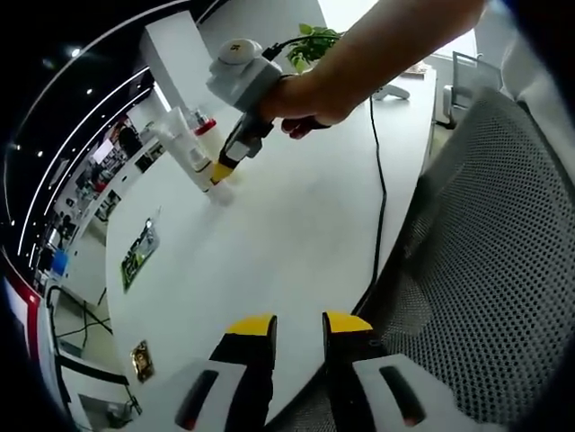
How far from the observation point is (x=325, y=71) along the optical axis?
5.31 inches

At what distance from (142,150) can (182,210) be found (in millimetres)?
2545

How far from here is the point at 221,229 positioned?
27.8cm

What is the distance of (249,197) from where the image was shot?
304 mm

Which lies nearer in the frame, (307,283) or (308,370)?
(308,370)

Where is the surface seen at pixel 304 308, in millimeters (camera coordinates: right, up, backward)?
(7, -79, -177)

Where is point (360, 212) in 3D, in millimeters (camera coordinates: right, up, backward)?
(79, 19, -224)

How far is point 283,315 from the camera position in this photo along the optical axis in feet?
0.58

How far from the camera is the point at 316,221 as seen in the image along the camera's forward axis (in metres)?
0.23

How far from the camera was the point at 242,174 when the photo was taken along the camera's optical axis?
0.36 meters

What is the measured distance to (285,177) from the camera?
30.8 centimetres

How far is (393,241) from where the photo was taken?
7.44 inches

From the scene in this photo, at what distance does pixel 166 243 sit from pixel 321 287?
0.31m

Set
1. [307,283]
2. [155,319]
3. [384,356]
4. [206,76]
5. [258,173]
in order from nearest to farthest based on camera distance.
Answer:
[384,356], [307,283], [155,319], [258,173], [206,76]

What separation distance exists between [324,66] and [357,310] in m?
0.24

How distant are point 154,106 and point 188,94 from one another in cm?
310.8

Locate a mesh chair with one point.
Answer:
(494, 243)

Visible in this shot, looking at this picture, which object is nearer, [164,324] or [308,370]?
[308,370]
